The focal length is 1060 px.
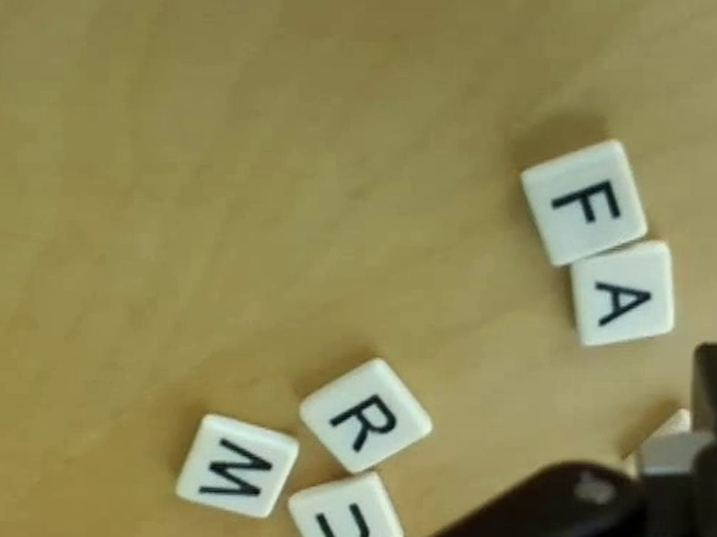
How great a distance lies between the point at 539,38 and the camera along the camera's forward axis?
174 mm

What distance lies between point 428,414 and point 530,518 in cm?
9.6

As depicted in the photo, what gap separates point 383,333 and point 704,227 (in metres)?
0.063

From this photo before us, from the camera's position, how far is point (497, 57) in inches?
6.90

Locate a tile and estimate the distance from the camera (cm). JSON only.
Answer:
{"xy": [623, 296], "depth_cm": 19.2}

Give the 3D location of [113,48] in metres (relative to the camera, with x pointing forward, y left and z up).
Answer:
(0.176, 0.037, 0.034)

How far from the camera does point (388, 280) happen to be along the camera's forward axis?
0.195m

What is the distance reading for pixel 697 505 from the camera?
0.114 m

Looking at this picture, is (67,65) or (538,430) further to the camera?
(538,430)

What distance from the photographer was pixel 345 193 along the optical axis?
0.187 metres

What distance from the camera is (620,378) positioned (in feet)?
0.673

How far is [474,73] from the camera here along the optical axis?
0.176 metres

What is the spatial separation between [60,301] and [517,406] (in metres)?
0.085

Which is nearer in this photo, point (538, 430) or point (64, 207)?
point (64, 207)

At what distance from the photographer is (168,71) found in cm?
17.7

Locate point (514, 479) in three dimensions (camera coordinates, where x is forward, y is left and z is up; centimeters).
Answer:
(21.7, -3.2, -4.4)

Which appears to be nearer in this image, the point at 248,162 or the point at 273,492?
the point at 248,162

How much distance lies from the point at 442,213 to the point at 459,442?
5.1 cm
